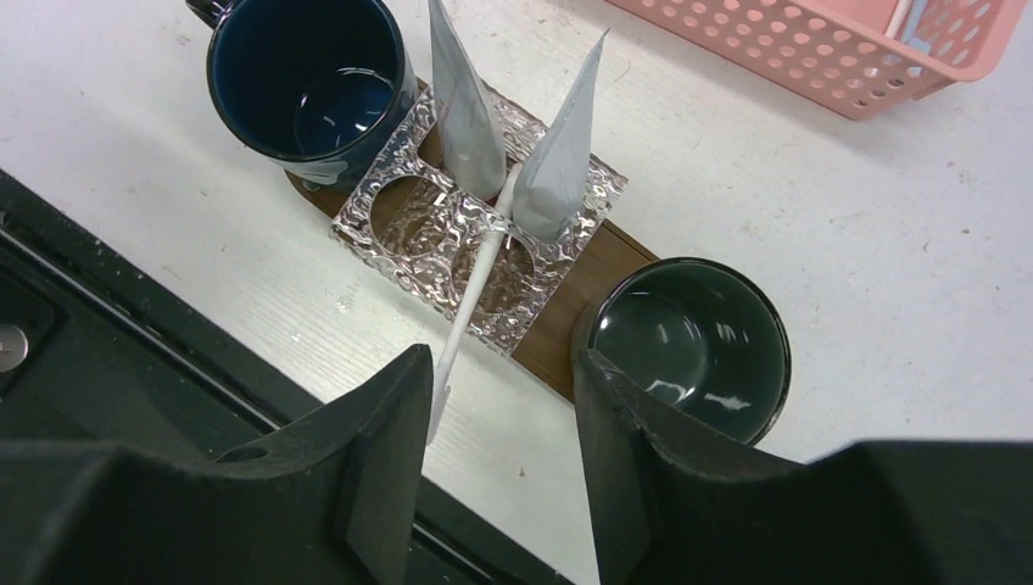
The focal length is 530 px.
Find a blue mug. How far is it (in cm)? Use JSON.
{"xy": [310, 67], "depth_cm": 29.6}
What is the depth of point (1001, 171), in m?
0.352
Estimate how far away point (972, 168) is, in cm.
35.2
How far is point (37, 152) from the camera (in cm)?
34.5
